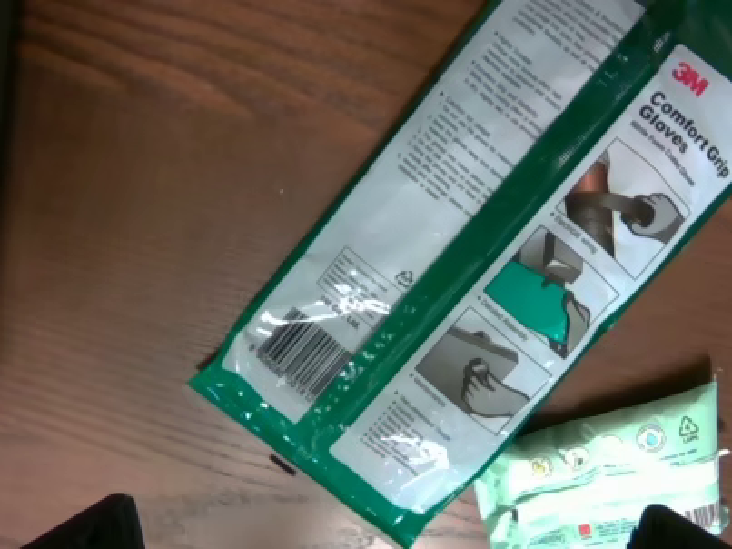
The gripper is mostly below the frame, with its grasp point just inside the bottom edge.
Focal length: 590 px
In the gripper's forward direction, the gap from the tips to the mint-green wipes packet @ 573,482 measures 6.1 in.
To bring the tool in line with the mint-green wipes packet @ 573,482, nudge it right.
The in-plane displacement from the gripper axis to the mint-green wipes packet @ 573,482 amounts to 3.5 in right and 4.8 in down.
